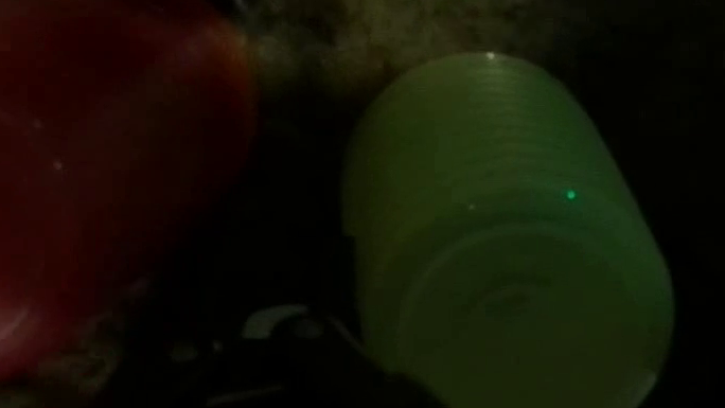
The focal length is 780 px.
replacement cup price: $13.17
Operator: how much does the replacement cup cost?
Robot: it's $13.17
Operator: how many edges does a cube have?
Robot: a cube has 12 edges.
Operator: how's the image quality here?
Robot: very dim and blurry
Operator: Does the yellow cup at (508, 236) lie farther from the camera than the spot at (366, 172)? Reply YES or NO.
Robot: NO
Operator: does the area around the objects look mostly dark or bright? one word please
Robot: dark
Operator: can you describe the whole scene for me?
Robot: it's a very dark view with a greenish, ribbed, cup-like container tipped so its round base faces the camera. a shiny red object fills the left side, and some dark shapes, maybe part of the gripper, show at the bottom. the mottled surface behind them is hard to make out.
